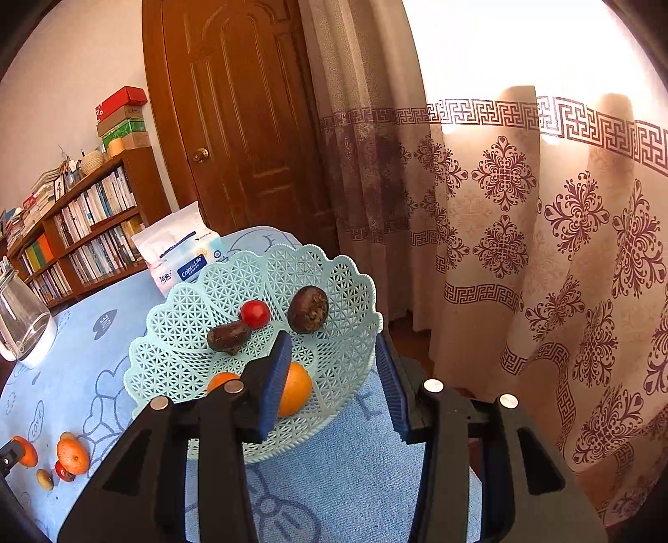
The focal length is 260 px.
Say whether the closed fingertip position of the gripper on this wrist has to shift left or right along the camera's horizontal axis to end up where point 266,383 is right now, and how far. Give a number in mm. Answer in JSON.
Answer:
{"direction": "left", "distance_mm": 24}

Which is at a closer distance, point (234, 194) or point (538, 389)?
point (538, 389)

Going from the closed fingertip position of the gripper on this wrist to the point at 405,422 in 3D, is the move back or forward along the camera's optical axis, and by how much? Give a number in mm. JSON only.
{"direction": "back", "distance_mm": 63}

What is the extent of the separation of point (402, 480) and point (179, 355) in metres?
0.21

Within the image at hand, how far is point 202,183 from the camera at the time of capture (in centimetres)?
107.8

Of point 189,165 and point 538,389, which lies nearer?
point 538,389

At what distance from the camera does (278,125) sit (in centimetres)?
100.9

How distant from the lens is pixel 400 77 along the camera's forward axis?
21.31 inches

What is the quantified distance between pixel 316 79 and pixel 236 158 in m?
0.53

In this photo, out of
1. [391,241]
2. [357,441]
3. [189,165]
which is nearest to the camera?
[357,441]

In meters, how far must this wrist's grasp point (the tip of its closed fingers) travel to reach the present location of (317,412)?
0.05

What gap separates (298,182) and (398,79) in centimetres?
70.2

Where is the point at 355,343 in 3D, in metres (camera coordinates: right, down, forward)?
(0.017, 0.049, 0.177)

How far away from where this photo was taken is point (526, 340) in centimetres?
31.4

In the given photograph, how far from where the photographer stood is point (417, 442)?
6.5 centimetres

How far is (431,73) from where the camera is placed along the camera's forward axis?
0.39 meters

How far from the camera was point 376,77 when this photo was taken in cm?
58.1

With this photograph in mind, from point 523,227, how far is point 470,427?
19.20 inches

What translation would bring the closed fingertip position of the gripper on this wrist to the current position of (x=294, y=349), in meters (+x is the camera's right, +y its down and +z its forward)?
(-0.033, 0.029, 0.085)

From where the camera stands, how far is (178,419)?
0.209 feet

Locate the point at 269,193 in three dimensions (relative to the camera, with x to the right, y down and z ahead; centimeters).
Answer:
(-29.5, -38.2, 115.5)

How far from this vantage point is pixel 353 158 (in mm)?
751

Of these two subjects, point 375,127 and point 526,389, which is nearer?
point 526,389

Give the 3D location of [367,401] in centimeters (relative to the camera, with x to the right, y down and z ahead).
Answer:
(2.5, 9.0, 16.4)

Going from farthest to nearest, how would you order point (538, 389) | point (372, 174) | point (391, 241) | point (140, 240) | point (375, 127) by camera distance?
point (391, 241)
point (372, 174)
point (375, 127)
point (538, 389)
point (140, 240)

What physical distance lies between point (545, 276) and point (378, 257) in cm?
64.3

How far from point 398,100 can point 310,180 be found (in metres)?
0.64
